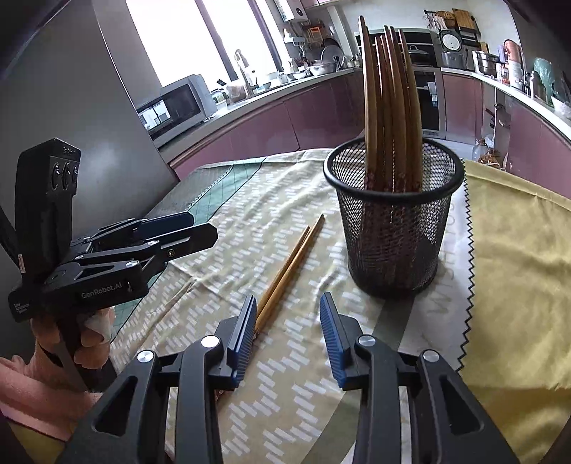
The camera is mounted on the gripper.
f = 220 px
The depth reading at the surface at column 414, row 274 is 5.2in.
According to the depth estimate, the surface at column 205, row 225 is 5.8in from the camera.
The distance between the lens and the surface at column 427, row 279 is 5.6in.
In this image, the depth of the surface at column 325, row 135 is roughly 56.7in.
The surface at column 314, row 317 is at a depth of 6.6in.
